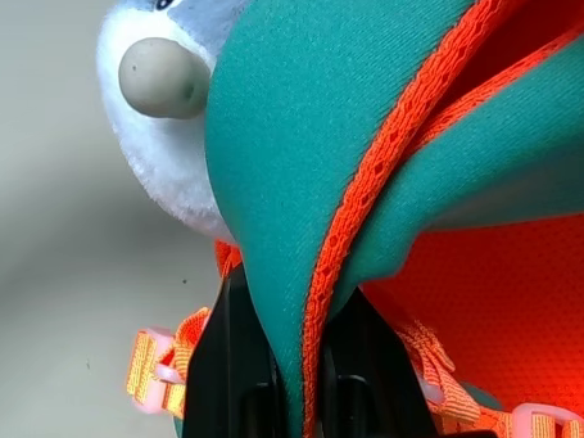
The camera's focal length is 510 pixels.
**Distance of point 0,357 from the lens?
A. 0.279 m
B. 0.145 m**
A

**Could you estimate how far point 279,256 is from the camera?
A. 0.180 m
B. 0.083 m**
B

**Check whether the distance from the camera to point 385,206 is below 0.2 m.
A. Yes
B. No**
A

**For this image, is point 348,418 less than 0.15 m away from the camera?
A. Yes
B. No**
A

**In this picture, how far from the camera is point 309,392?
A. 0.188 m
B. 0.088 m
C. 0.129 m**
B

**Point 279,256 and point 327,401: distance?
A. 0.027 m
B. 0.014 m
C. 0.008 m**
A

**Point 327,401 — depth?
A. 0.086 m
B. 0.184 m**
A

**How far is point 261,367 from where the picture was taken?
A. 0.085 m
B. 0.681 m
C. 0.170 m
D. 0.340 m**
A

